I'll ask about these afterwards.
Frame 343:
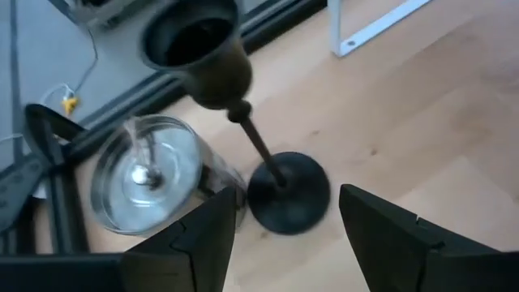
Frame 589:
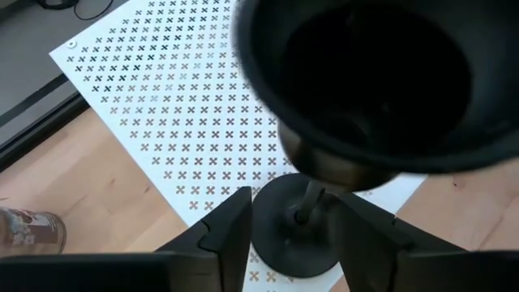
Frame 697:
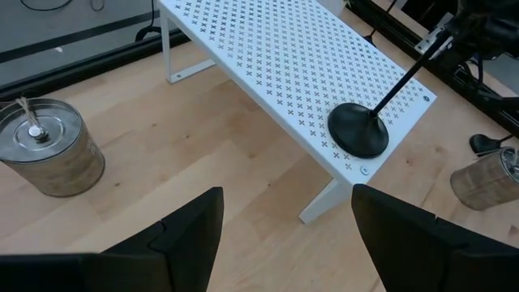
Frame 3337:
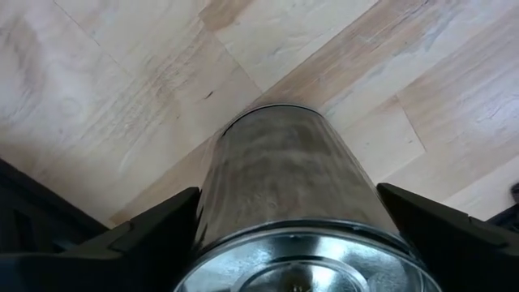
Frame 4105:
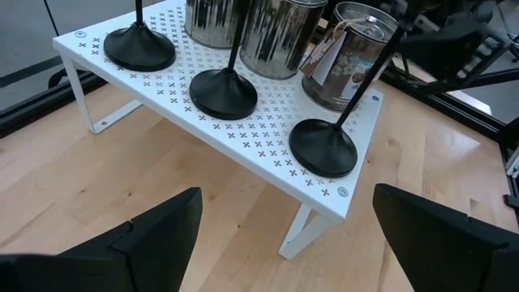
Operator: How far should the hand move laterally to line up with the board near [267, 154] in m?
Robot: 0.005 to the left
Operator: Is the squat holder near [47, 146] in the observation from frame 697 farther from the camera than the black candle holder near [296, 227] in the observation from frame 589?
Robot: Yep.
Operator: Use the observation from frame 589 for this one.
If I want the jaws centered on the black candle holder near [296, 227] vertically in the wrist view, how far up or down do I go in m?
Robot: 0.047 down
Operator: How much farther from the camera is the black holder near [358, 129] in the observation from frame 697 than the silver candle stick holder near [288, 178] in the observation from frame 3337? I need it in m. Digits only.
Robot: 0.184
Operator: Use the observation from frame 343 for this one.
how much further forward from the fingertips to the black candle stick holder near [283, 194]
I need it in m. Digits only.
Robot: 0.092
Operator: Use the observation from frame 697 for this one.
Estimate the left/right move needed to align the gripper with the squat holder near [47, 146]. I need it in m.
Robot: 0.216 to the left
